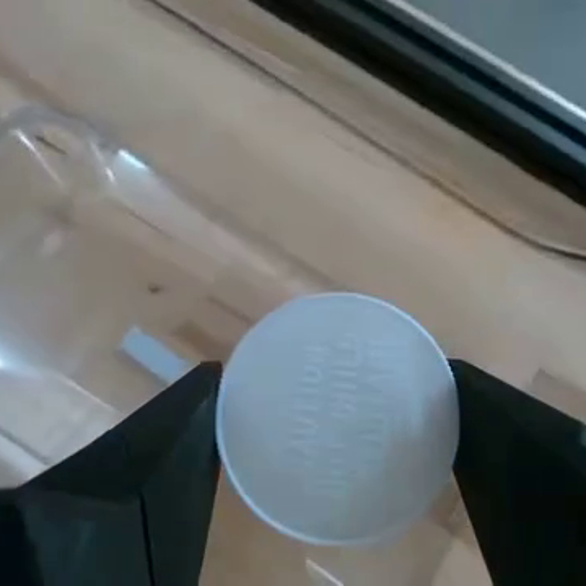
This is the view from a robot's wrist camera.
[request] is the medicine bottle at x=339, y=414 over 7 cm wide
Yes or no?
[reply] no
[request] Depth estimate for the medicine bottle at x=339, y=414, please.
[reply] 3.6 in
